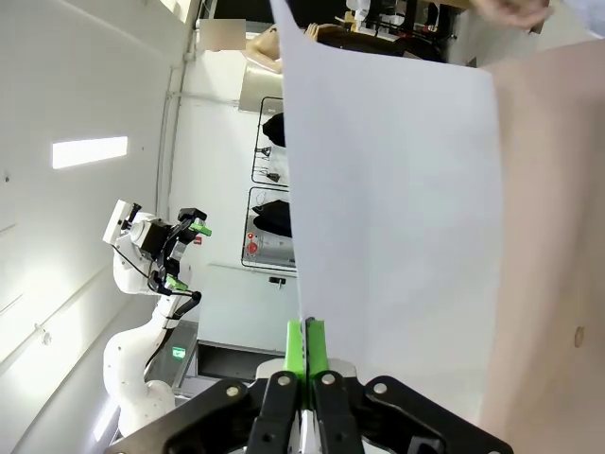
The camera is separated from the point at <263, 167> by 4.16 meters.
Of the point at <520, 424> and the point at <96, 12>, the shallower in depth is the point at <520, 424>.
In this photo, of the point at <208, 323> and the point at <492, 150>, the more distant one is the point at <208, 323>.
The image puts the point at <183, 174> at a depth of 4.20 meters.
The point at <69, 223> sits 2.23 meters from the camera.
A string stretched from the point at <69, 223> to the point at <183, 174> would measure 2.11 meters.
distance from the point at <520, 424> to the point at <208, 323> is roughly 4.96 meters
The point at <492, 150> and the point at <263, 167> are 4.12 meters apart.
